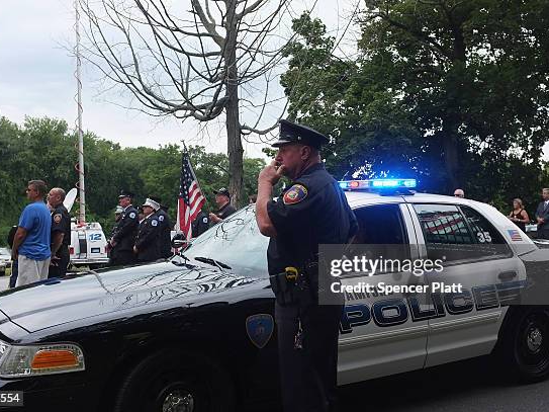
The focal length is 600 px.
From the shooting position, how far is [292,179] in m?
3.15

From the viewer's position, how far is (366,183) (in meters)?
4.54

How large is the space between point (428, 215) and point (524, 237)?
1076 mm

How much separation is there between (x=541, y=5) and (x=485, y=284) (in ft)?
64.9

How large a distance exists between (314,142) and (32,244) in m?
4.81

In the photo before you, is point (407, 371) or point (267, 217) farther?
point (407, 371)

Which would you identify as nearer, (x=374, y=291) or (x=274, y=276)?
(x=274, y=276)

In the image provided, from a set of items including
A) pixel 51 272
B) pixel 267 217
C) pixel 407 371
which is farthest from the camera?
pixel 51 272

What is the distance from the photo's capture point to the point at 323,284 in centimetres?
307

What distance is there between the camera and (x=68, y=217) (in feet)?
25.6

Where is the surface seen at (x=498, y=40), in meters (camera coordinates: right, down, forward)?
(8.50, -6.24, 22.98)

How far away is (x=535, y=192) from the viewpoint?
2569cm

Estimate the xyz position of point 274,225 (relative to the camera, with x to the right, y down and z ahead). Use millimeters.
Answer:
(0, 93, 2913)

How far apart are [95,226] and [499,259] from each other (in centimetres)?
1800

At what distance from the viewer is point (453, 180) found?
24.2 metres

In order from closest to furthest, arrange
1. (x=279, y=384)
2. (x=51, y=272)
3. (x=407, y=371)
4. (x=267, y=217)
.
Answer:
(x=267, y=217) → (x=279, y=384) → (x=407, y=371) → (x=51, y=272)

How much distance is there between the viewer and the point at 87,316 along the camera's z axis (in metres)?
3.11

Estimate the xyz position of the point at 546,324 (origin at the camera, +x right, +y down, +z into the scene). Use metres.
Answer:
(2.28, 0.99, 5.10)

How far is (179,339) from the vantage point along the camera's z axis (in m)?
3.27

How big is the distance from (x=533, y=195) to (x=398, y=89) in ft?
23.8

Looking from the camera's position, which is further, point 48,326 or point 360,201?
point 360,201

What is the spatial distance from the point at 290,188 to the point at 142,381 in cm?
128

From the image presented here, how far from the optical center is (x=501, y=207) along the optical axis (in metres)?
25.6
